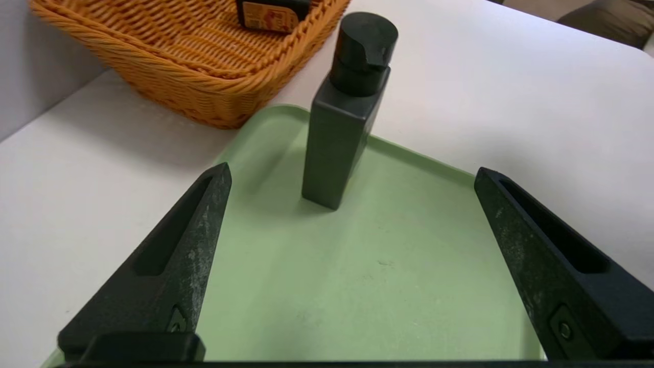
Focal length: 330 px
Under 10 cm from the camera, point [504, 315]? no
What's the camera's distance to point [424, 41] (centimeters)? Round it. about 43 cm
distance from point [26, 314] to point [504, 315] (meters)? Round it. about 0.31 m
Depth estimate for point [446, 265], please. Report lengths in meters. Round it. about 0.25 m
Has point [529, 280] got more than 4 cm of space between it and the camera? yes
